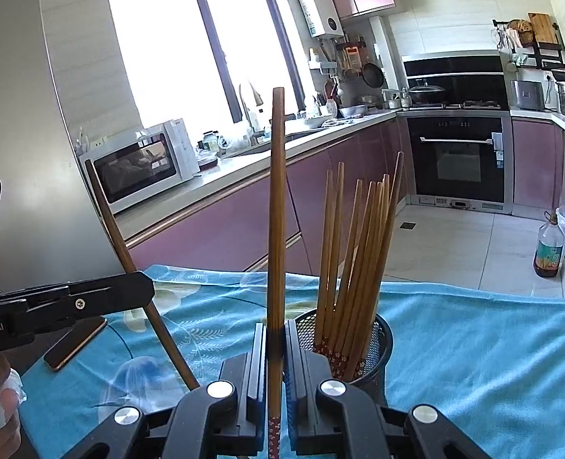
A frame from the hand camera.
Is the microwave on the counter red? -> No, it's white.
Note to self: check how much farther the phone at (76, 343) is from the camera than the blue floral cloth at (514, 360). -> The phone at (76, 343) is 0.203 m farther back.
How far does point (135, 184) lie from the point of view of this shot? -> Approximately 0.958 m.
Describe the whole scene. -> In the foreground, a black gripper holds an upright wooden chopstick over a table covered with a blue cloth, near a black mesh holder full of chopsticks and a phone. Another black gripper at the left is next to a slanted chopstick. Behind the table is a kitchen with purple cabinets, a microwave, an oven, a stove with a pot on it and a bright window.
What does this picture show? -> A black gripper holds a wooden chopstick above a table where more chopsticks stand in a mesh holder, with a kitchen behind.
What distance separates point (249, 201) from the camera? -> About 1.105 m from the camera.
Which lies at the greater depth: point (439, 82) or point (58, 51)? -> Point (439, 82).
